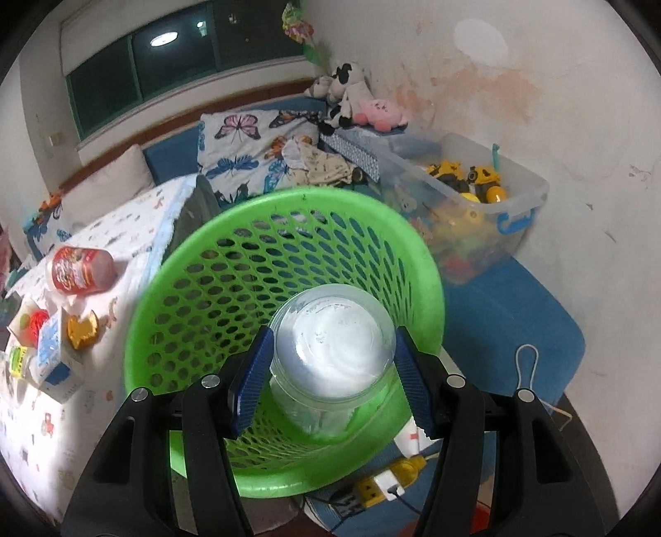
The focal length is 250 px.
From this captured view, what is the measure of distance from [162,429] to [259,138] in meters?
1.19

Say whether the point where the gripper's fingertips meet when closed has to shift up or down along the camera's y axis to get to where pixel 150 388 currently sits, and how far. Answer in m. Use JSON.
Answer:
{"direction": "down", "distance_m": 0.065}

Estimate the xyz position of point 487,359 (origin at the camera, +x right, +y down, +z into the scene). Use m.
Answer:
(0.311, 0.186, 0.418)

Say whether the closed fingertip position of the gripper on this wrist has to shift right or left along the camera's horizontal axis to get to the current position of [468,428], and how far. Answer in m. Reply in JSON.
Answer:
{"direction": "right", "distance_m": 0.035}

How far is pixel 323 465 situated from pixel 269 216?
0.791 feet

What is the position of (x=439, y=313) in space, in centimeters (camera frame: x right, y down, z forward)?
(6.0, 2.6, 13.3)

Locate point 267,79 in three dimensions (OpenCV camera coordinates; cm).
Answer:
(-48.6, -139.5, 147.5)

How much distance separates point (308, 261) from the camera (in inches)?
12.26

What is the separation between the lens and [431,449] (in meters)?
0.32

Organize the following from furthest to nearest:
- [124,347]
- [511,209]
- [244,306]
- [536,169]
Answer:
[536,169]
[511,209]
[244,306]
[124,347]

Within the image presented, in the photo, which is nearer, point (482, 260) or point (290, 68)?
point (482, 260)

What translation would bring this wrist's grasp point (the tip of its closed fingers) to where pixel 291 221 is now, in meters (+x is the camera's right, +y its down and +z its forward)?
(-0.046, -0.086, 0.145)

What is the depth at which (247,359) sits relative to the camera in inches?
3.45

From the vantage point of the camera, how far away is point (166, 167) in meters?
1.02

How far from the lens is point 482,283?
557 mm

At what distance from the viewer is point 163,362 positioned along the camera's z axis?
0.19 m

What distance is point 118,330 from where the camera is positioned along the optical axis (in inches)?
7.91

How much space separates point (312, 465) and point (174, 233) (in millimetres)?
363

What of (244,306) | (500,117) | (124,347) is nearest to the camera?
(124,347)

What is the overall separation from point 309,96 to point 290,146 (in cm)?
37.7

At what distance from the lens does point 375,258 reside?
0.781ft

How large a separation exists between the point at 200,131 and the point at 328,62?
0.96 metres

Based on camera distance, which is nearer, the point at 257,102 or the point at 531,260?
the point at 531,260

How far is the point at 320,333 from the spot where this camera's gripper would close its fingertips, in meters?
0.03

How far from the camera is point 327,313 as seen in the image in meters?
0.10

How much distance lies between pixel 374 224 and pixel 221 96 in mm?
1919

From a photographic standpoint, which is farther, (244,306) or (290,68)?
(290,68)
